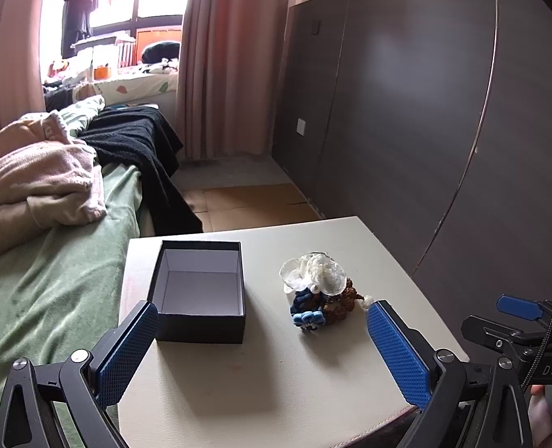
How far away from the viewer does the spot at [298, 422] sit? Around 19.0 cm.
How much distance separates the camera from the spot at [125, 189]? Around 51.3 cm.
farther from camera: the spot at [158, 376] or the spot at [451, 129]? The spot at [451, 129].
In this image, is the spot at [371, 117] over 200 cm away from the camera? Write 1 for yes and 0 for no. 0
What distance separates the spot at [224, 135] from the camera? Around 158.6 cm.
